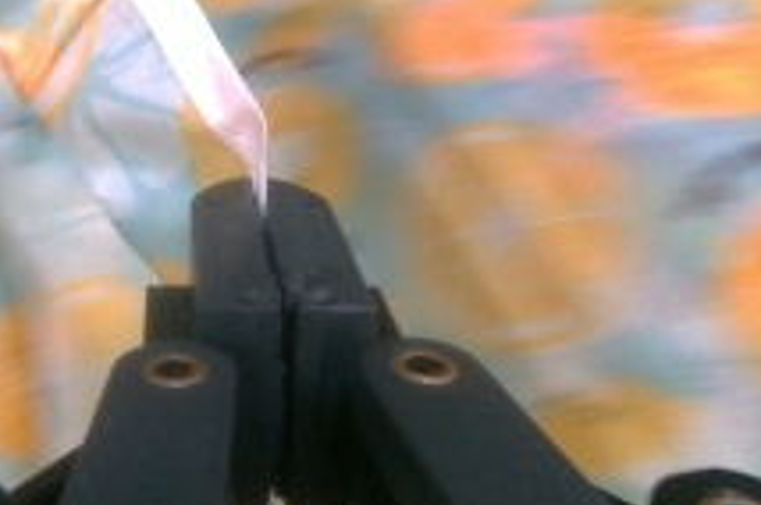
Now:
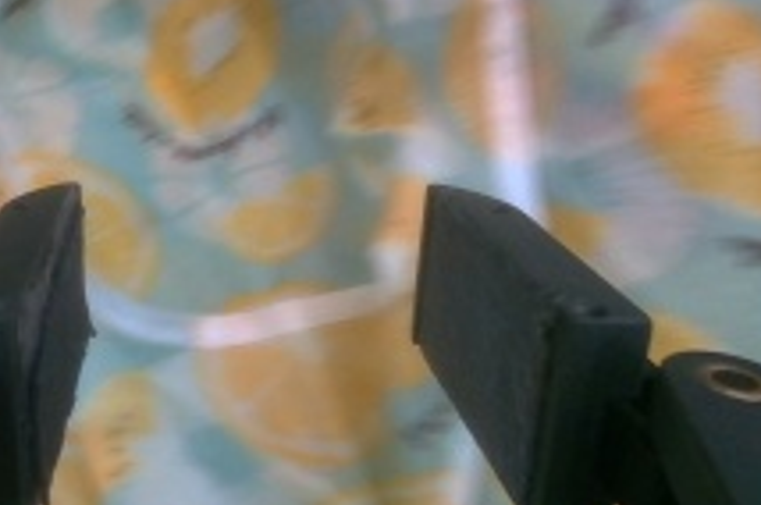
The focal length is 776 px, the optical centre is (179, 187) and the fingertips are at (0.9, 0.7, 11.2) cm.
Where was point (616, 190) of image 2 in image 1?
[697, 378]
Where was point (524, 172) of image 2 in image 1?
[595, 343]
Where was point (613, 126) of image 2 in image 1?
[688, 306]
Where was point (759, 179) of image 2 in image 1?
out of view
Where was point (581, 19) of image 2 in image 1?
[658, 194]
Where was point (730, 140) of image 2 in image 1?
out of view
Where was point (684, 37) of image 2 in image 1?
out of view
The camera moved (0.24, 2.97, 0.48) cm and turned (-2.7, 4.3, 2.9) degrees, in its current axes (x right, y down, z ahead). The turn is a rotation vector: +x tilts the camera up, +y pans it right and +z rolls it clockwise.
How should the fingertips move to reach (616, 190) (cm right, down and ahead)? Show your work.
Same point in image 1: (697, 378)
Lens distortion: small
With the camera's turn undone = (697, 378) rotated by (2.7, -4.3, -2.9) degrees = (620, 308)
Disparity in y = 308 - 190 = 118 px
Pixels from centre = 308 - 187 = 121 px
Depth = (focal length · move down - pixels from centre · move ahead) / disparity = (776 · 2.97 - 121 · 0.48) / 118 = (2304.72 - 58.08) / 118 = 2246.64 / 118 = 19.0 cm
Right of the camera = (x - centre x) · depth / focal length = (616 - 179) · 19.0 / 776 = 10.7 cm
Down from the camera = (y - centre y) · depth / focal length = (190 - 187) · 19.0 / 776 = 0.1 cm
From the fingertips = (right, down, depth) - fingertips = (10.7, 0.1, 19.0) - (0.9, 0.7, 11.2) = (9.8, -0.6, 7.8) cm
Between the fingers? no
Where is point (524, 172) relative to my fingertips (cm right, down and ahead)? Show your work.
Same point in image 1: (595, 343)
Lens distortion: small
With the camera's turn undone = (595, 343) rotated by (2.7, -4.3, -2.9) degrees = (526, 282)
Disparity in y = 282 - 172 = 110 px
Pixels from centre = 282 - 187 = 95 px
Depth = (focal length · move down - pixels from centre · move ahead) / disparity = (776 · 2.97 - 95 · 0.48) / 110 = (2304.72 - 45.6) / 110 = 2259.12 / 110 = 20.5 cm
Right of the camera = (x - centre x) · depth / focal length = (524 - 179) · 20.5 / 776 = 9.1 cm
Down from the camera = (y - centre y) · depth / focal length = (172 - 187) · 20.5 / 776 = -0.4 cm
From the fingertips = (right, down, depth) - fingertips = (9.1, -0.4, 20.5) - (0.9, 0.7, 11.2) = (8.2, -1.1, 9.3) cm
Between the fingers? no
